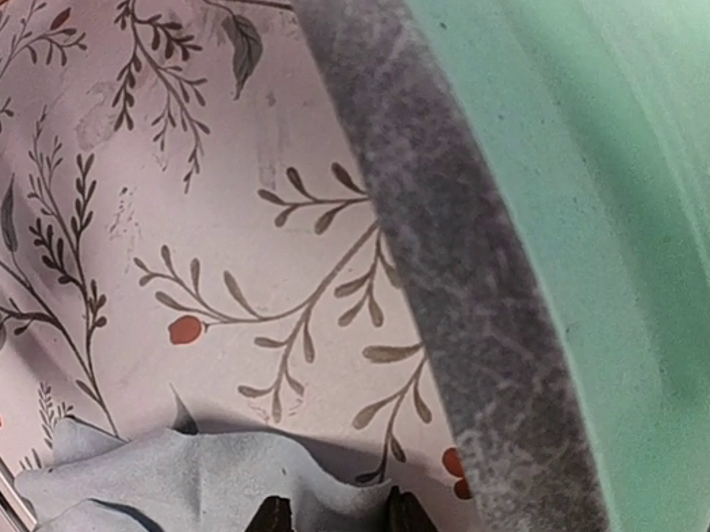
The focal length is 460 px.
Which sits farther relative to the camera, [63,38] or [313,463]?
[63,38]

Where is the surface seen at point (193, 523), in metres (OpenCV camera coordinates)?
(-0.043, 0.069, 0.105)

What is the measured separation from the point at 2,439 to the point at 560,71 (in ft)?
0.686

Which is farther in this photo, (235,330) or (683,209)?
(235,330)

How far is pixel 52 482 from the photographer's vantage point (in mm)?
112

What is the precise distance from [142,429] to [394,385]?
71mm

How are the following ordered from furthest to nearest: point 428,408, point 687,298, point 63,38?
point 63,38, point 428,408, point 687,298

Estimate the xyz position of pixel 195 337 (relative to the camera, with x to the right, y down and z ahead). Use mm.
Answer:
(-39, 18, 109)

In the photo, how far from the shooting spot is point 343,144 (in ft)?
0.335

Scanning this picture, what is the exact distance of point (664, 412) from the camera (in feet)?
0.245

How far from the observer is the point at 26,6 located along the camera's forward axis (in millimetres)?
143

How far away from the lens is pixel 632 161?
0.078 m

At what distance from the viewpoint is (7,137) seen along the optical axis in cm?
13.6

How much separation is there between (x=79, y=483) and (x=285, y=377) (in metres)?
0.077

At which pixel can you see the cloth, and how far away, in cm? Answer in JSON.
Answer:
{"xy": [170, 511], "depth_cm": 10.5}

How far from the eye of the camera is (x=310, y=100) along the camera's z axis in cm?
10.5

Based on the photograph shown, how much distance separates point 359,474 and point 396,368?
2.6cm

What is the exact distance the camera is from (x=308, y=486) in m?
0.097
